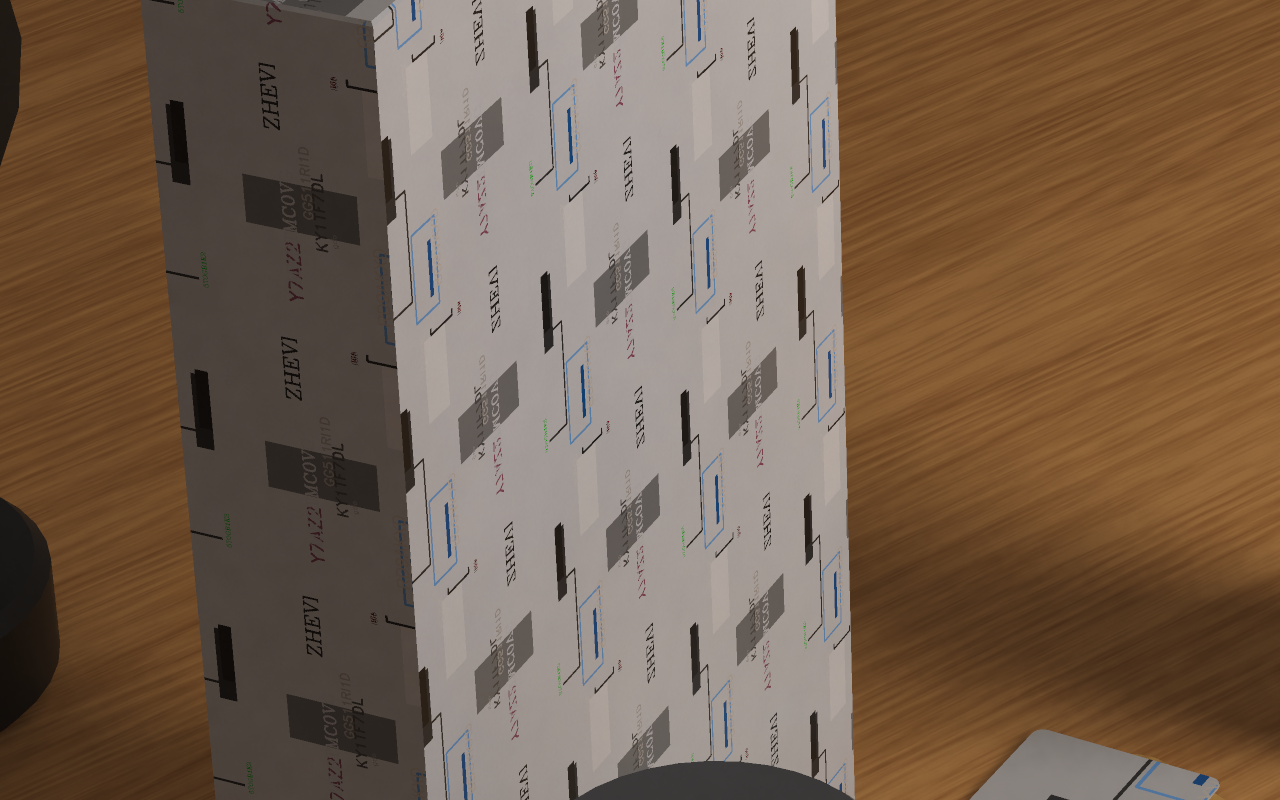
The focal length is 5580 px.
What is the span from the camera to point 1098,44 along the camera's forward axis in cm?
181.5

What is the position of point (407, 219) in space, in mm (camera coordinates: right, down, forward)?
(-48, -37, 1141)

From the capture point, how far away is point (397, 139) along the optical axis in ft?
3.71

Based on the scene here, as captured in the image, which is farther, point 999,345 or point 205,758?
point 999,345

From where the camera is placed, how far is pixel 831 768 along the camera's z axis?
1.42 m

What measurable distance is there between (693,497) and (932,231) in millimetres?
420

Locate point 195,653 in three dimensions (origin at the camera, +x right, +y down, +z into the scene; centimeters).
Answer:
(-12.1, 6.9, 151.9)

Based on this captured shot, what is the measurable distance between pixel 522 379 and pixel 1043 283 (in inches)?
19.53

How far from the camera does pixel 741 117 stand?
1.29m

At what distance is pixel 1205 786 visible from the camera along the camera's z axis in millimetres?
1441

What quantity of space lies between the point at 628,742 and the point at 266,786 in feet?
0.35

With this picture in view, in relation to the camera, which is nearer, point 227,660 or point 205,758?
point 227,660

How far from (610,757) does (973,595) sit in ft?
0.85

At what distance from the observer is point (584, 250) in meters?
1.22

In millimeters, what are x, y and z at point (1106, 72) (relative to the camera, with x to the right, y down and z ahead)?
(150, -105, 1798)

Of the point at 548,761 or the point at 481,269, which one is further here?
the point at 548,761

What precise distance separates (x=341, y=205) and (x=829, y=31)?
0.22 metres

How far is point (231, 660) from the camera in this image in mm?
1211

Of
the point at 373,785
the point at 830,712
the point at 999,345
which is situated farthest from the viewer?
the point at 999,345

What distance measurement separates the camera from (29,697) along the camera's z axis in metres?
1.49

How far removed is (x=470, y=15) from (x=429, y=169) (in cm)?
3.3

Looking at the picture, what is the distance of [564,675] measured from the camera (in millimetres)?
1257

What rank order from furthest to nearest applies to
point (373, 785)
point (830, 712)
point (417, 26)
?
point (830, 712) > point (373, 785) > point (417, 26)
